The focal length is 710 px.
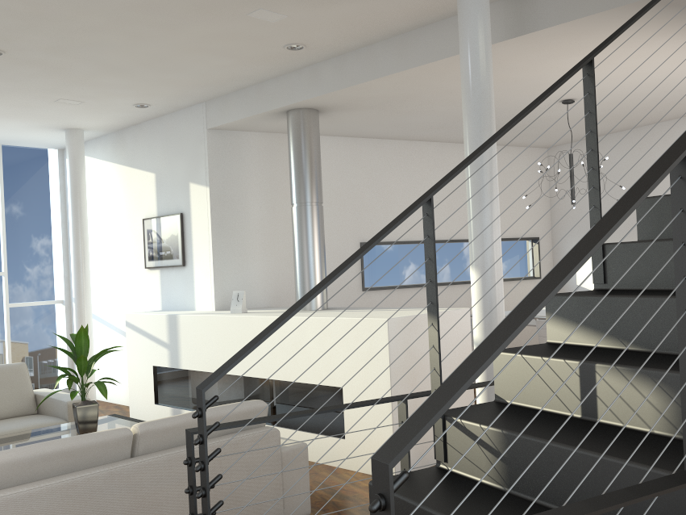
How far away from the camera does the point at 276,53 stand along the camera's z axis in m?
4.25

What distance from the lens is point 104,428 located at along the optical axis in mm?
4044

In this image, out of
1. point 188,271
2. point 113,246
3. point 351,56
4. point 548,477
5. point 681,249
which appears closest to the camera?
point 681,249

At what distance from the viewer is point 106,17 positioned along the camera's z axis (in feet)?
11.6

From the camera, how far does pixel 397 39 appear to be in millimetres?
4015

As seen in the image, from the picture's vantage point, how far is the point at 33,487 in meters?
2.38

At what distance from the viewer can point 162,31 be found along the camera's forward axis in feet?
12.4

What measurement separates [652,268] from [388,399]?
979 millimetres

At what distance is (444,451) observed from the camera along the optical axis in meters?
2.15

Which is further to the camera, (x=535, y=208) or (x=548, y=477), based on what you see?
(x=535, y=208)

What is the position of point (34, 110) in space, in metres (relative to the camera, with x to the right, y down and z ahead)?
(-2.31, -1.10, 5.42)

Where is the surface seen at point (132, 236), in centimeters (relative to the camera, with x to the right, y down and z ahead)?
(-180, -18, 616)

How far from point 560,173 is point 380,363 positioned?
12.9ft

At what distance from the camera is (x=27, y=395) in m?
4.95

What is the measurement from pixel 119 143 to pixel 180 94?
141 cm

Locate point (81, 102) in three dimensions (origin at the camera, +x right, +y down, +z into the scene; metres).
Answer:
(-1.89, -1.12, 5.23)

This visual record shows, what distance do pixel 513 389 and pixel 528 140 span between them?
15.4 feet

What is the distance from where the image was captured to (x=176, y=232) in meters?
5.65

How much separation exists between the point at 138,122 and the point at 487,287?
3846mm

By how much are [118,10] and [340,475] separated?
2.62 meters

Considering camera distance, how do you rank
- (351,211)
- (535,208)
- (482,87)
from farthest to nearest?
(535,208)
(351,211)
(482,87)

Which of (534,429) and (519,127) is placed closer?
(534,429)

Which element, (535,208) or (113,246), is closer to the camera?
(113,246)
